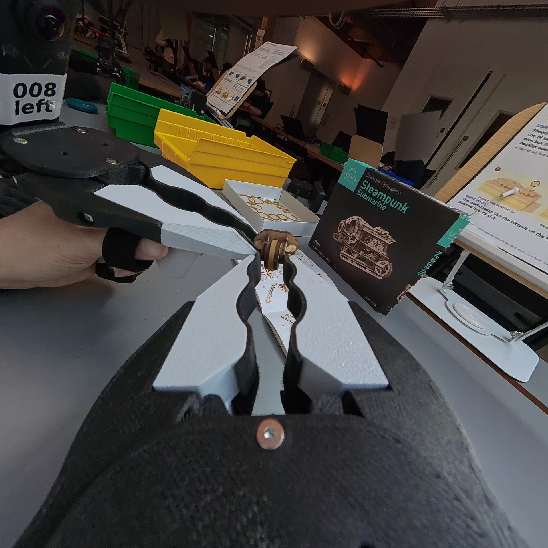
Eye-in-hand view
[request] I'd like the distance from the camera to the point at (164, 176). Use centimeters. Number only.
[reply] 16.8
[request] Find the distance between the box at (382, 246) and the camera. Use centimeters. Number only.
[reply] 34.8
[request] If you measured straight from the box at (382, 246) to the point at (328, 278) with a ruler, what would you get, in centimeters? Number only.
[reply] 9.4
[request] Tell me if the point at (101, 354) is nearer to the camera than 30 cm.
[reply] Yep.
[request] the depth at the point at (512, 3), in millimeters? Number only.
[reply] 3058
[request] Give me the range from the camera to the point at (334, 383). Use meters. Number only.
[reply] 0.064
